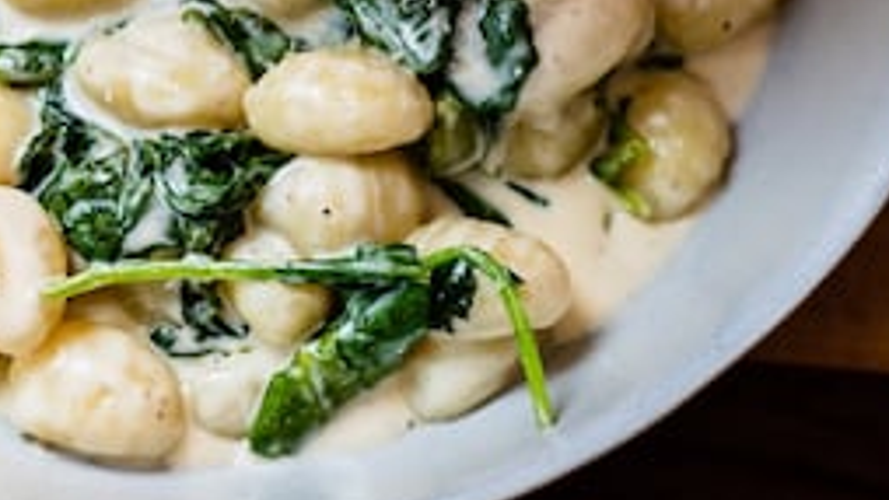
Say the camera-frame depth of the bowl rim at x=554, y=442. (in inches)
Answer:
18.7 inches.
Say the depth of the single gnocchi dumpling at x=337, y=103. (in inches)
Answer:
19.3 inches.
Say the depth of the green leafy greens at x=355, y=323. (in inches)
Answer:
19.6 inches.
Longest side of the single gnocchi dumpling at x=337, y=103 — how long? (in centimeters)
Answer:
2.7 centimeters.
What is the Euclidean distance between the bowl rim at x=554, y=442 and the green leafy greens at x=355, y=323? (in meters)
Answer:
0.036 meters.
